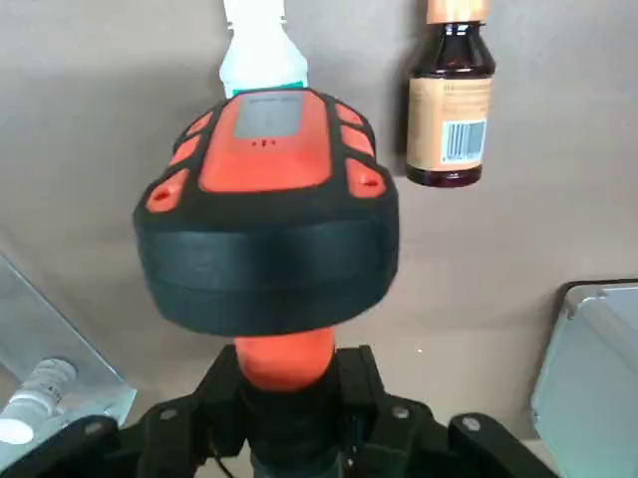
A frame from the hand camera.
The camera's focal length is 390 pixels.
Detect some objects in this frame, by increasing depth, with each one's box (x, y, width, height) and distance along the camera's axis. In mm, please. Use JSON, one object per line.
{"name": "white plastic bottle", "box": [220, 0, 88, 99], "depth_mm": 182}
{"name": "brown glass bottle", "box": [407, 21, 88, 166], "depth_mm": 191}
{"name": "white plastic bottle", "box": [0, 358, 77, 87], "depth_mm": 288}
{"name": "translucent plastic box", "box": [532, 282, 106, 196], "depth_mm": 289}
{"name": "translucent plastic box", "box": [0, 255, 136, 217], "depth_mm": 309}

